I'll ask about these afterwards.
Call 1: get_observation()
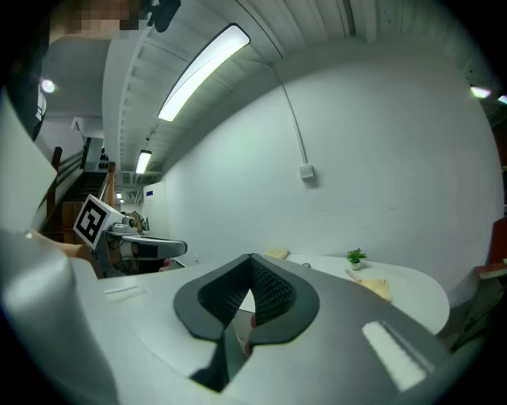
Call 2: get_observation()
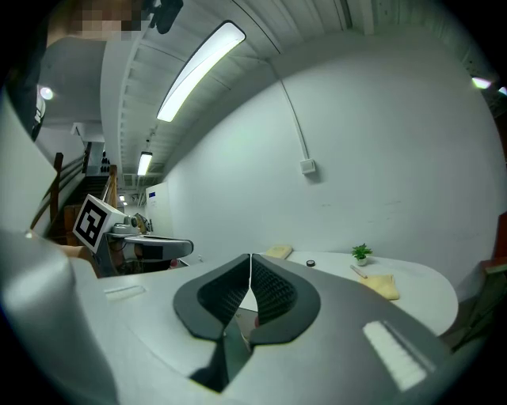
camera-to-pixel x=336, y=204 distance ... 2.2 feet
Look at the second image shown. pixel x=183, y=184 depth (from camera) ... 6.2 feet
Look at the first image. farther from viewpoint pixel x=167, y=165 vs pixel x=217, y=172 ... pixel x=167, y=165
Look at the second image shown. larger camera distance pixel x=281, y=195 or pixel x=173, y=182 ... pixel x=173, y=182
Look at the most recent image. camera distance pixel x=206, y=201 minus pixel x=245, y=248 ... 1.1 feet
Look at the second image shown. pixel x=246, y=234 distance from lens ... 3.7 feet
